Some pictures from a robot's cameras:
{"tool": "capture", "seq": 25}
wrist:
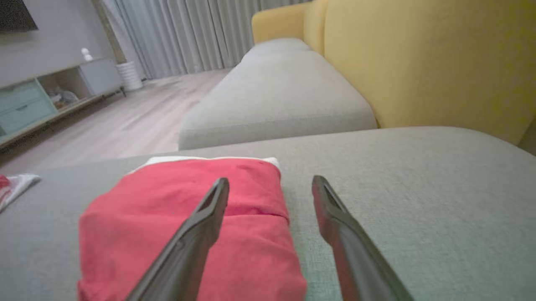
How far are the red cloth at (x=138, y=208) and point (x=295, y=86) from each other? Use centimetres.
~59.1 cm.
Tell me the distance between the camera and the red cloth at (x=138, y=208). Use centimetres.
~15.9 cm.
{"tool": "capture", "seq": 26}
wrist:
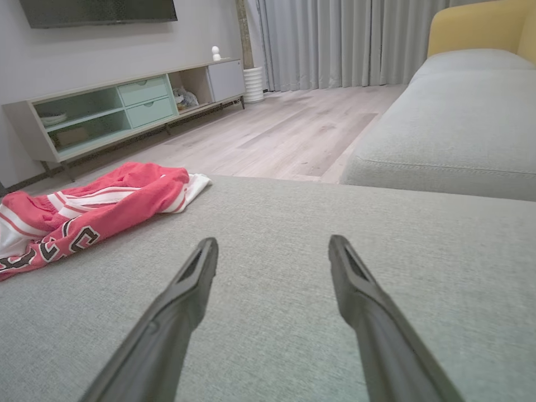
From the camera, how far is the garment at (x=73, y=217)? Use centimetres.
~31.5 cm.
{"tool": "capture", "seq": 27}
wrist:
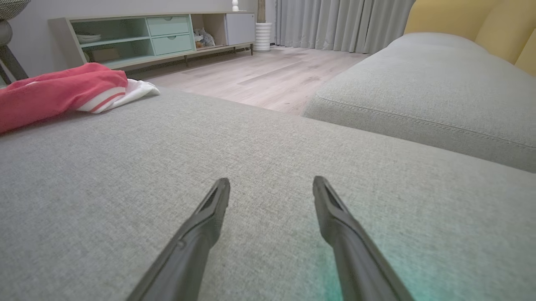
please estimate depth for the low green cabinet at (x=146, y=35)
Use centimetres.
~171.3 cm.
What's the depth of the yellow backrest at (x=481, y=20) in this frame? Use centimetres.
~162.7 cm.
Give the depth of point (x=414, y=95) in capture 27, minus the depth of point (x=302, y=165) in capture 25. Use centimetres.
10.3 cm.
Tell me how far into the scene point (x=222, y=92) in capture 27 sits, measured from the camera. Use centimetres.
~152.3 cm.
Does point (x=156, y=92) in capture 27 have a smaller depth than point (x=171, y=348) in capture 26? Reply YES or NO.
NO.
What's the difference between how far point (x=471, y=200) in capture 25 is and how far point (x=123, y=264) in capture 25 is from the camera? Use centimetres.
~6.5 cm.
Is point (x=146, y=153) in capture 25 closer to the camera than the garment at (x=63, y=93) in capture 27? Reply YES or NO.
NO.
